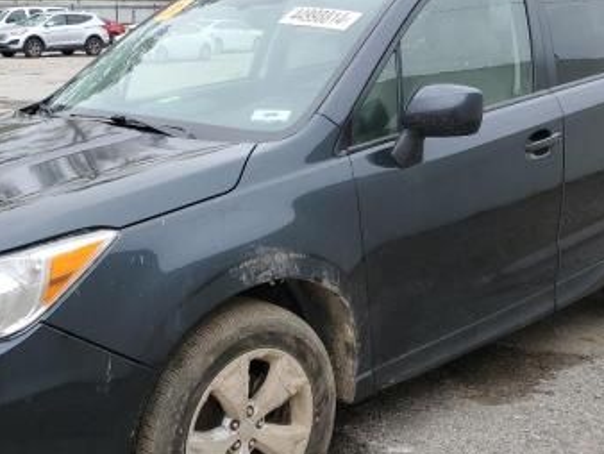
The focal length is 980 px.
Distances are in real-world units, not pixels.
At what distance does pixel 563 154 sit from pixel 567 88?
1.02ft

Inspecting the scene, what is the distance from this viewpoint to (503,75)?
13.0 feet

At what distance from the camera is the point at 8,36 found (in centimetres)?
3257

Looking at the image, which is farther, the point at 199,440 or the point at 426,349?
the point at 426,349

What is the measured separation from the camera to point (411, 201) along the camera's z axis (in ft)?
11.1

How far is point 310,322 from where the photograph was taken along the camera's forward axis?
3.25m

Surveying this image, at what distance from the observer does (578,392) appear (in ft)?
13.8

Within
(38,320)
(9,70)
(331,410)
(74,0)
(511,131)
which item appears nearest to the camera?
(38,320)

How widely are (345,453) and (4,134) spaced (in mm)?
1724

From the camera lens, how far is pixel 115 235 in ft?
8.53

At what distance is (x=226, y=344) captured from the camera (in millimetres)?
2794

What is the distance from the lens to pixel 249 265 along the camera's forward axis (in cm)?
285

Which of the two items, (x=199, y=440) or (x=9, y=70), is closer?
(x=199, y=440)

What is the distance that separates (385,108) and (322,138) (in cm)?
34

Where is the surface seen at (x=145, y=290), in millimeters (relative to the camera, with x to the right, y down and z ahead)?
(-422, 171, 2605)

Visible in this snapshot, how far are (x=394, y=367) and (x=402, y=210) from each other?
0.56m

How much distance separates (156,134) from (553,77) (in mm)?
1777

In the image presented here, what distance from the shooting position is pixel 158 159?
299 cm

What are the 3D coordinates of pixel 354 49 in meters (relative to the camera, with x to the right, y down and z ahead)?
(0.18, -0.61, 3.41)

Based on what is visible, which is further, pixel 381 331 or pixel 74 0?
pixel 74 0

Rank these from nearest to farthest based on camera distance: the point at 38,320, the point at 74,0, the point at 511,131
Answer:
1. the point at 38,320
2. the point at 511,131
3. the point at 74,0

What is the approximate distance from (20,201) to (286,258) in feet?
2.66

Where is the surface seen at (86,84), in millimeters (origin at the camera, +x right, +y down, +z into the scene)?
(-928, -613, 4151)
